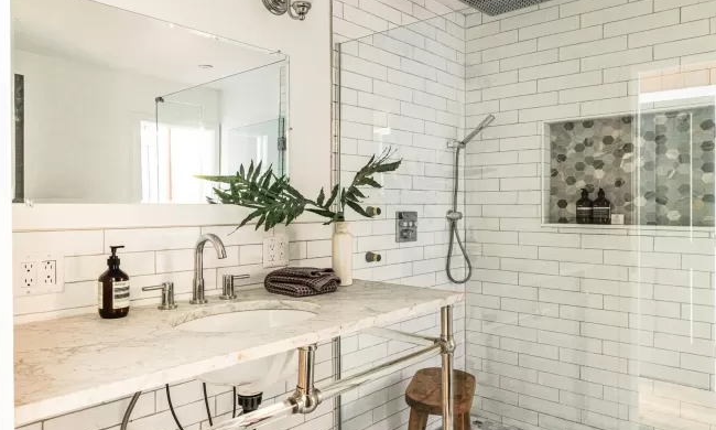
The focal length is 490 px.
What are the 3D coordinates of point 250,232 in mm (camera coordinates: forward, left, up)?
(1809, 397, -63)

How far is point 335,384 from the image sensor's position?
1359 mm

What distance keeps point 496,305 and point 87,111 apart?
1877mm

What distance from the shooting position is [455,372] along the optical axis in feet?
7.88

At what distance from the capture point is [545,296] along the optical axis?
2.24 meters

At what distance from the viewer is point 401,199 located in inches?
94.8

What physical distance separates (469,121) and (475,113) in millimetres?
50

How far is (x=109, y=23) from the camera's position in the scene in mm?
1420

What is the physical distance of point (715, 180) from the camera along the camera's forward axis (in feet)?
5.58

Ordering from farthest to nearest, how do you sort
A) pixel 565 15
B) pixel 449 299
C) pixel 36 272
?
pixel 565 15 → pixel 449 299 → pixel 36 272

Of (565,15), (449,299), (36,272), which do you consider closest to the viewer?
(36,272)

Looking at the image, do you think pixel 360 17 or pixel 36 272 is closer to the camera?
pixel 36 272

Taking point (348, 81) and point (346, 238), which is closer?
point (346, 238)

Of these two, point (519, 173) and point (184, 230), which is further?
point (519, 173)

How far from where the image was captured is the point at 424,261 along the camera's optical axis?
2.46m

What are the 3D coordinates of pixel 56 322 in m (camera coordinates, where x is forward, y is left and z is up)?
(1.25, 0.78, -0.28)

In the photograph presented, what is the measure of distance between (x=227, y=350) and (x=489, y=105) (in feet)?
5.92

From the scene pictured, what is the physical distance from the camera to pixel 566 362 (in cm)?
220

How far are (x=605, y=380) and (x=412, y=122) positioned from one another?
1408 millimetres

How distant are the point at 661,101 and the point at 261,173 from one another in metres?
1.52

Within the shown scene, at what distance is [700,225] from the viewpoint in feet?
5.80

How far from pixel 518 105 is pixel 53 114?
1.85 m

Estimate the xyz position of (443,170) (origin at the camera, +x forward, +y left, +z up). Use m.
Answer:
(2.40, -0.41, 0.22)
